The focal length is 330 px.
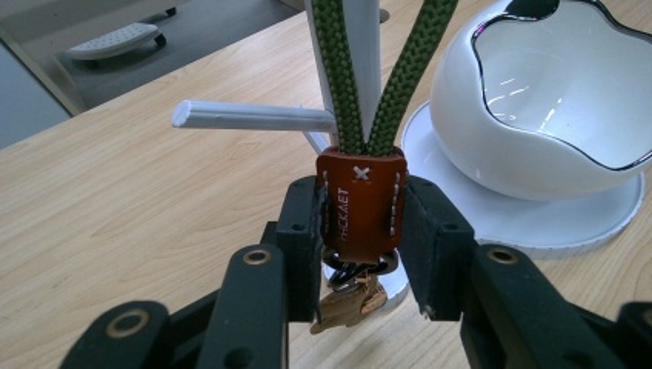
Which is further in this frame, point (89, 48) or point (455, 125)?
point (89, 48)

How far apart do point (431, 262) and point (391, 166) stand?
27 mm

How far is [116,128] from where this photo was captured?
1.154 ft

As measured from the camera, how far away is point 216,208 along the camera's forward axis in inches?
10.56

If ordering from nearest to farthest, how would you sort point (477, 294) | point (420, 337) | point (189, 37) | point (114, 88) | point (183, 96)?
1. point (477, 294)
2. point (420, 337)
3. point (183, 96)
4. point (114, 88)
5. point (189, 37)

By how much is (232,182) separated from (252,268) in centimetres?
22.7

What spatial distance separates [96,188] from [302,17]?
13.15 inches

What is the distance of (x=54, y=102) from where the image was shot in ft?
4.247

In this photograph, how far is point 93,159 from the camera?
0.325 m

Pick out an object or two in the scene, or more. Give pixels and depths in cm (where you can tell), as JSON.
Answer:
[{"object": "thin peg", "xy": [254, 116], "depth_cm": 8.9}, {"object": "green woven cord", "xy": [339, 79]}]

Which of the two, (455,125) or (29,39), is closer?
(455,125)

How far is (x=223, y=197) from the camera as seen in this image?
0.902 ft

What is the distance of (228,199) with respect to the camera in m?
0.273

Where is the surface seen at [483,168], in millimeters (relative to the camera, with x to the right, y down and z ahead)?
(93, -10, 196)

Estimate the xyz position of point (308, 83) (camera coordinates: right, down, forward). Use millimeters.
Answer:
(-19, -110, 362)

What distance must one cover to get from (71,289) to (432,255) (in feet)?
0.877

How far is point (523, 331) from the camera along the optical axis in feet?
0.172

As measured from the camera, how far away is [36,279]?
24.6 cm
